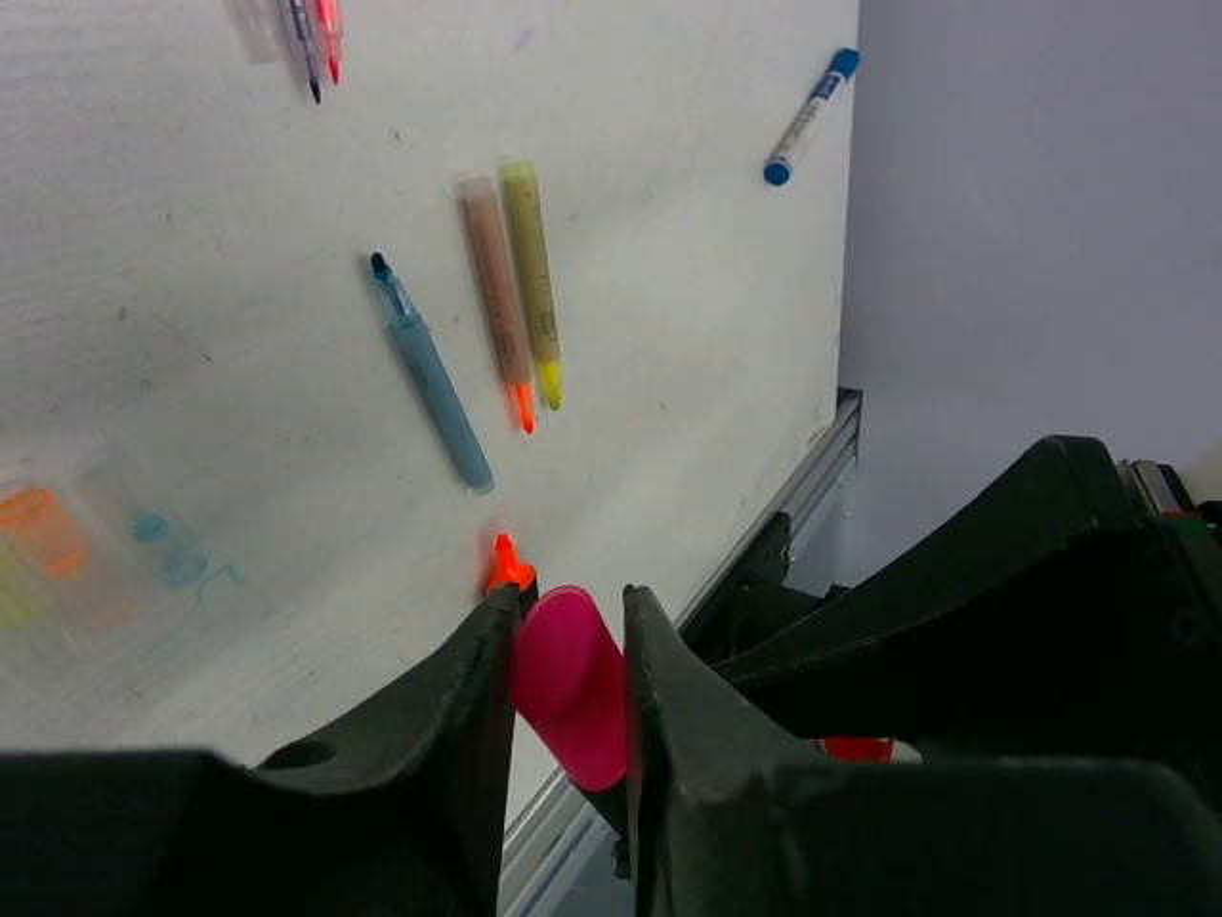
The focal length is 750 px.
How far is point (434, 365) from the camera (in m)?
0.263
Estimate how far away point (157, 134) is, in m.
0.181
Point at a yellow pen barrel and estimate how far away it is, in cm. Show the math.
Position in the image: (531, 279)
Endpoints: (515, 161), (551, 409)
Apparent size = √((551 − 515)² + (409 − 161)²) = 251 px
Real size ≈ 10.4 cm
Depth = focal length × real size ÷ apparent size = 750 × 10.4 ÷ 251 = 31.1 cm
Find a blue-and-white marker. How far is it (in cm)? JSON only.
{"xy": [810, 117], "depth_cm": 49.4}
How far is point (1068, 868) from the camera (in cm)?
3.1
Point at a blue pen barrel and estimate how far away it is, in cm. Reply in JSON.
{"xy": [432, 375], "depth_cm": 26.4}
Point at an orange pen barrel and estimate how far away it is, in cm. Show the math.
Position in the image: (495, 297)
Endpoints: (472, 178), (529, 433)
Apparent size = √((529 − 472)² + (433 − 178)²) = 261 px
Real size ≈ 10.5 cm
Depth = focal length × real size ÷ apparent size = 750 × 10.5 ÷ 261 = 30.2 cm
